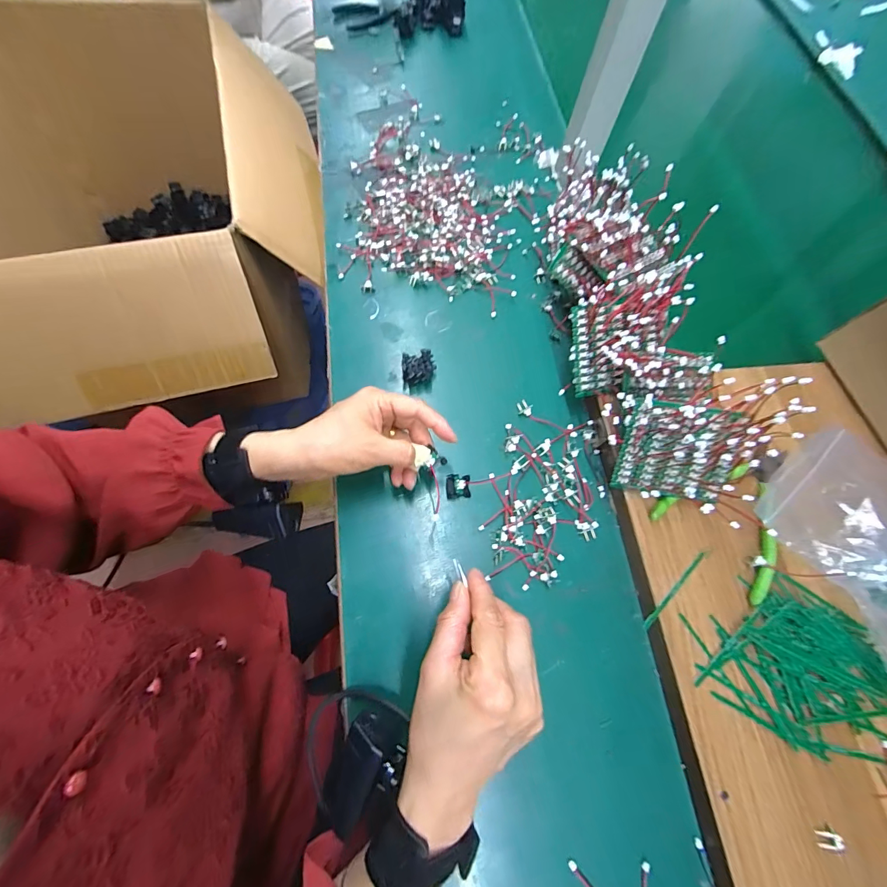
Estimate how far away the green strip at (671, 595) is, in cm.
33.5
